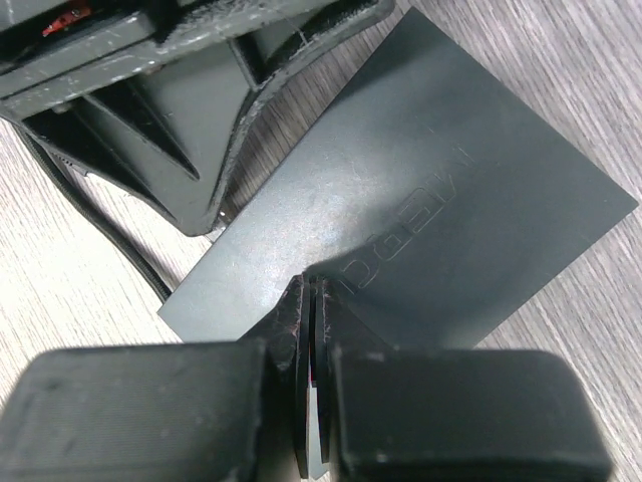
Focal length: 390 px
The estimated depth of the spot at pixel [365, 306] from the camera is 5.9 in.
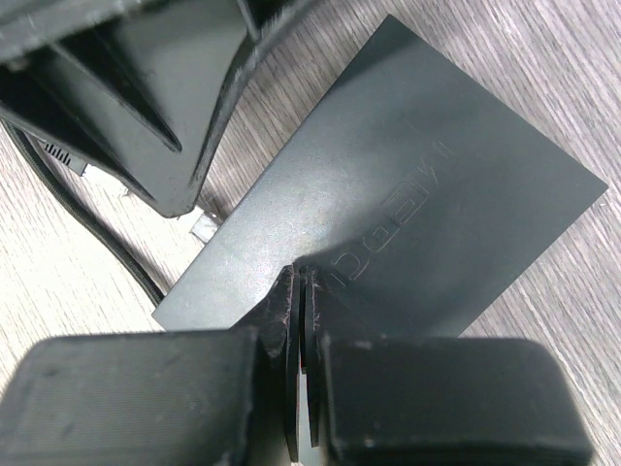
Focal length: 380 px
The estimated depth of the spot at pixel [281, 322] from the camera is 3.6 in.
